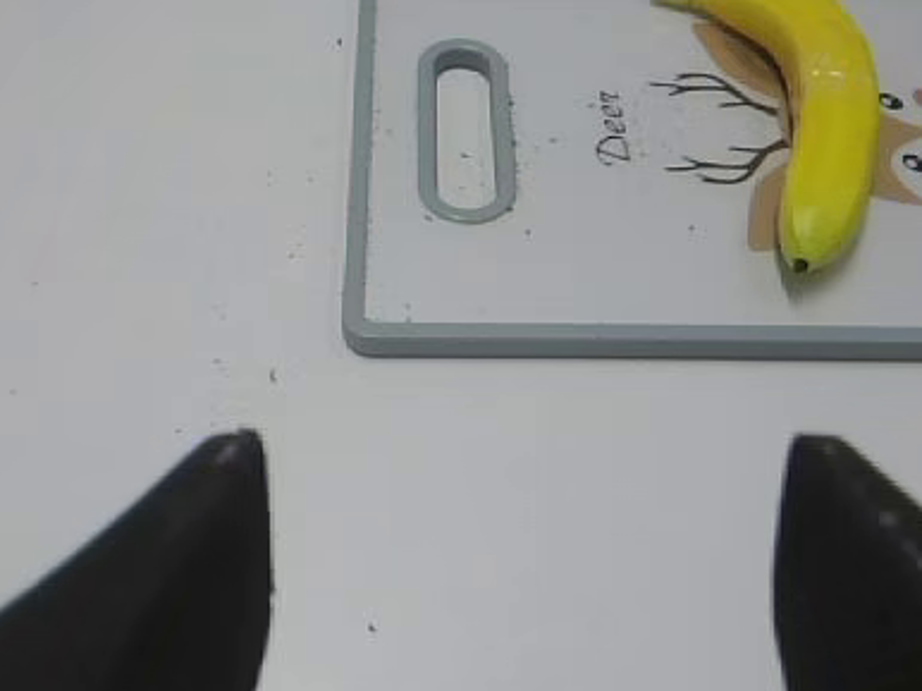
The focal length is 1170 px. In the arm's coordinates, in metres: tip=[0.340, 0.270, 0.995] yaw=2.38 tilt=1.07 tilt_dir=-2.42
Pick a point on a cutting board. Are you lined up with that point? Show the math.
Cutting board: pixel (450, 321)
Going straight down, the gripper lands: below the image
Offset right in the image ≈ 0.014 m
Offset up in the image ≈ 0.194 m
Image right, in the arm's axes = (cos(yaw), sin(yaw)) = (cos(2.38), sin(2.38)) = (-0.724, 0.690)
Image up, in the arm's axes = (-sin(yaw), cos(yaw)) = (-0.690, -0.724)
Move = offset right · image right + offset up · image up = 0.014 · (-0.724, 0.690) + 0.194 · (-0.690, -0.724) = (-0.144, -0.131) m
Goal = tip + move = (0.340, 0.270) + (-0.144, -0.131) = (0.196, 0.139) m
Distance to move = √((-0.144)² + (-0.131)²) = 0.195 m
Lined up (within 0.02 m)? 0.195 ≥ 0.02, so no
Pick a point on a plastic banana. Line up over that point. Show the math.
Plastic banana: pixel (813, 115)
Going straight down, the gripper lands: below the image
Offset right in the image ≈ 0.152 m
Offset up in the image ≈ 0.284 m
Image right, in the arm's axes = (cos(yaw), sin(yaw)) = (cos(2.38), sin(2.38)) = (-0.724, 0.690)
Image up, in the arm's axes = (-sin(yaw), cos(yaw)) = (-0.690, -0.724)
Move = offset right · image right + offset up · image up = 0.152 · (-0.724, 0.690) + 0.284 · (-0.690, -0.724) = (-0.306, -0.101) m
Goal = tip + move = (0.340, 0.270) + (-0.306, -0.101) = (0.034, 0.169) m
Distance to move = √((-0.306)² + (-0.101)²) = 0.322 m
Lined up to begin with (within 0.02 m)? 0.322 ≥ 0.02, so no
